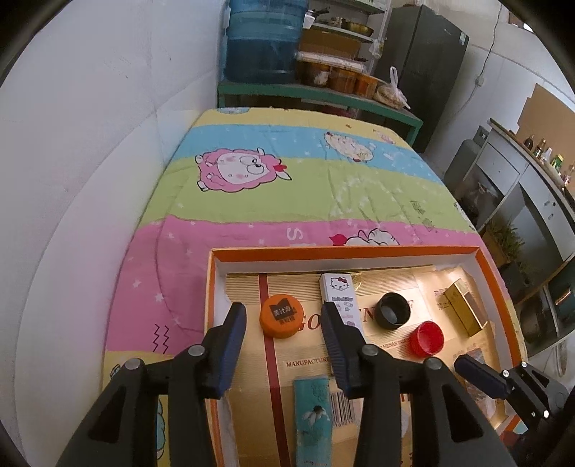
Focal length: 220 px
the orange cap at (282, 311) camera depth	0.144 m.
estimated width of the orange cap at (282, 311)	0.029 m.
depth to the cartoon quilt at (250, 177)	0.253 m.
